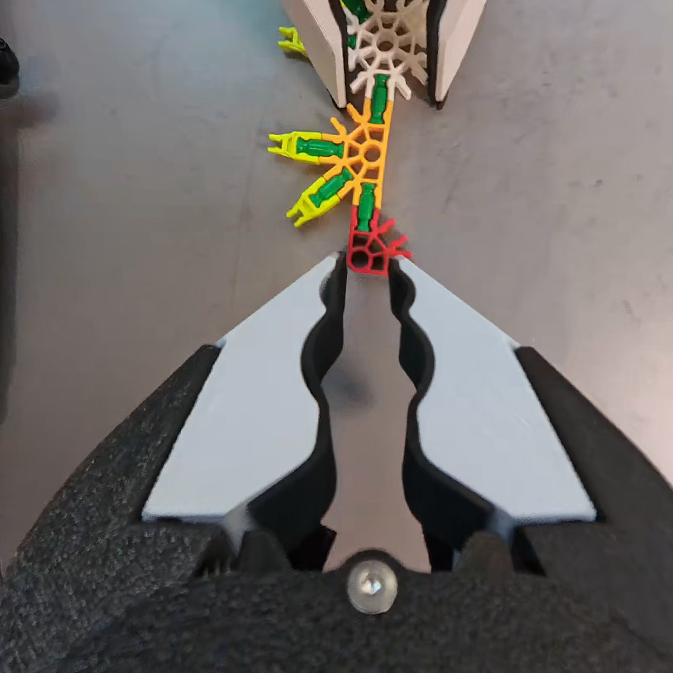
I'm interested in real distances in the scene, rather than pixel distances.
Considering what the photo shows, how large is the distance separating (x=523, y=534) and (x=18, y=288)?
0.201m

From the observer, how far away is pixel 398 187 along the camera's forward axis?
0.515ft

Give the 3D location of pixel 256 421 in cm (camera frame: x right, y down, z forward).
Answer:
(-1.4, 1.5, 8.1)

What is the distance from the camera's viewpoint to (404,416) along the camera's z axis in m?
0.172

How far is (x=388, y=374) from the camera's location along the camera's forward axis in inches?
6.64

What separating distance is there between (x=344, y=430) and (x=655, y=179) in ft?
0.484

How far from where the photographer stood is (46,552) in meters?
0.065

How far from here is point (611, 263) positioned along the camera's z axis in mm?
150

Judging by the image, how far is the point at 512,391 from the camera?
8.3 centimetres

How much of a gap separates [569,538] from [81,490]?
0.236 ft

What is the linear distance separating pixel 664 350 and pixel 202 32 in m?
0.208

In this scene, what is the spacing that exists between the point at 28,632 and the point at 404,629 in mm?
44

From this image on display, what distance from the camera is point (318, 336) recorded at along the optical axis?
101 millimetres

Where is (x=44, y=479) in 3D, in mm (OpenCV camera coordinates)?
(-119, 57, 196)

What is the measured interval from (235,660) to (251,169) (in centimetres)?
15.2

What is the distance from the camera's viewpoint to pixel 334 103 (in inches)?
6.02

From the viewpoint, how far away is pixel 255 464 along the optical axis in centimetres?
7.3

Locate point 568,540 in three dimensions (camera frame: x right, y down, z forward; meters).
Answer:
(0.033, 0.028, 0.060)
